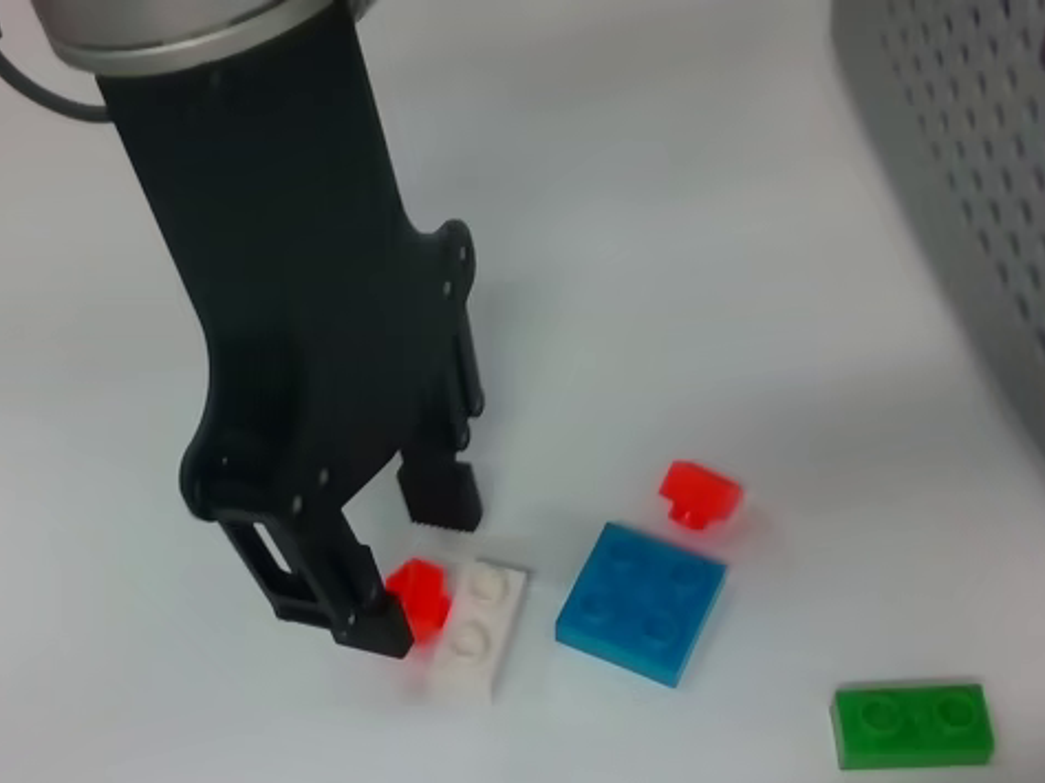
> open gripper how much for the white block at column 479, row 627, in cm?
around 1.5 centimeters
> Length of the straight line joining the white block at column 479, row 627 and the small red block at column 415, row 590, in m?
around 0.018 meters
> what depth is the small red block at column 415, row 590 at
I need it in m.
around 0.325 meters
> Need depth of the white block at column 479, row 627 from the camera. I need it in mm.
around 324 millimeters
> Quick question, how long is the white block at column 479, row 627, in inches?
around 1.3 inches
